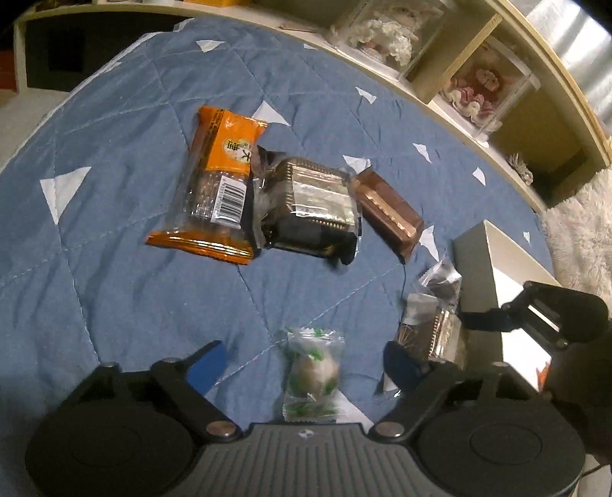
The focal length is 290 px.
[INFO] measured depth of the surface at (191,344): 14 cm
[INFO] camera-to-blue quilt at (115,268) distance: 13 cm
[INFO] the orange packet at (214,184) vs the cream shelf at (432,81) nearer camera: the orange packet
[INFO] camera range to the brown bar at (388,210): 24 cm
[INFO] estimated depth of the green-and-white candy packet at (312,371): 15 cm
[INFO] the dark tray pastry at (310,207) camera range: 18 cm
